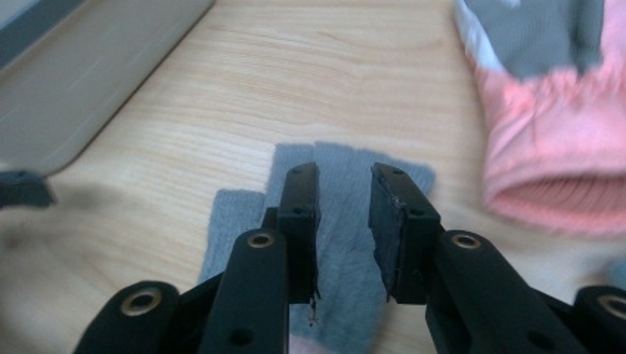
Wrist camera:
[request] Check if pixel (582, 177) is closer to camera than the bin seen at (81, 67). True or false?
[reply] true
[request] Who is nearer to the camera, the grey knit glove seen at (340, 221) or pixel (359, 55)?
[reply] The grey knit glove seen at (340, 221) sits closer.
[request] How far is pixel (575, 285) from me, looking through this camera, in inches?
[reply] Maybe 5.4 inches.
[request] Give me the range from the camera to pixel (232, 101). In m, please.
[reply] Roughly 0.245 meters from the viewpoint.
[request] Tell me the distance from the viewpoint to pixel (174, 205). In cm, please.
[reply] 20.2 centimeters, roughly.
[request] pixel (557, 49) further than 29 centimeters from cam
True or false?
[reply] false
